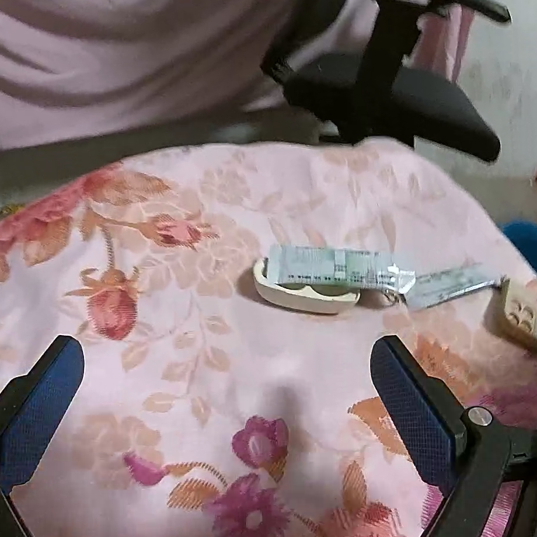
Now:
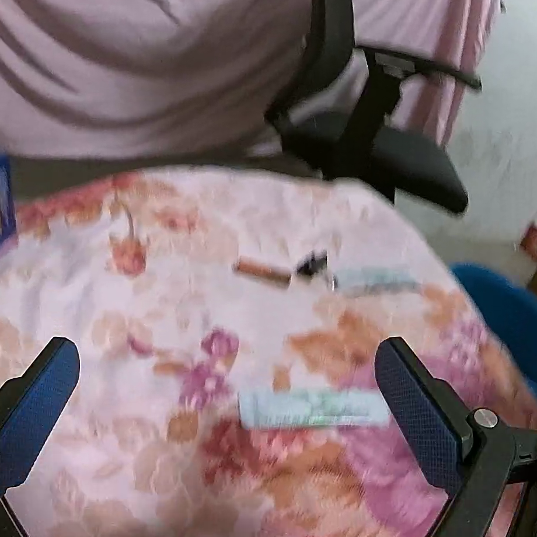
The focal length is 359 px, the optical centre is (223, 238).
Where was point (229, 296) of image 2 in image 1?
[262, 348]
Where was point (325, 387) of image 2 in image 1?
[410, 475]
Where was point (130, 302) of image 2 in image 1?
[120, 386]
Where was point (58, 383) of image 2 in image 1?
on the gripper
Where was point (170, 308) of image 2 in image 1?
[179, 386]
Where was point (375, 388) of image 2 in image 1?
hidden
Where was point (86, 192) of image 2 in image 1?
[51, 204]
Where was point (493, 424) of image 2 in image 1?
on the gripper
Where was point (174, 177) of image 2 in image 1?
[164, 164]
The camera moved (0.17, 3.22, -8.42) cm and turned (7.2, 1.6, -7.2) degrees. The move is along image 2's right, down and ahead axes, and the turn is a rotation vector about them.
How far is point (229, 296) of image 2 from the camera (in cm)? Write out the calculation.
In image 1: (262, 348)
Lens distortion: small
Without the rotation = (262, 348) rotated by (-7.2, -1.6, 7.2) degrees = (236, 403)
Disparity in y = 403 - 296 = 107 px
Pixels from centre = 403 - 238 = 165 px
Depth = (focal length * move down - pixels from centre * move ahead) / disparity = (359 * 3.22 - 165 * (-8.42)) / 107 = (1155.98 - (-1389.3)) / 107 = 2545.28 / 107 = 23.8 cm
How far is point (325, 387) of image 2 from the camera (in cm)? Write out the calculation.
In image 1: (410, 475)
Lens distortion: too large to triangulate
Estimated depth ~ 17.5 cm
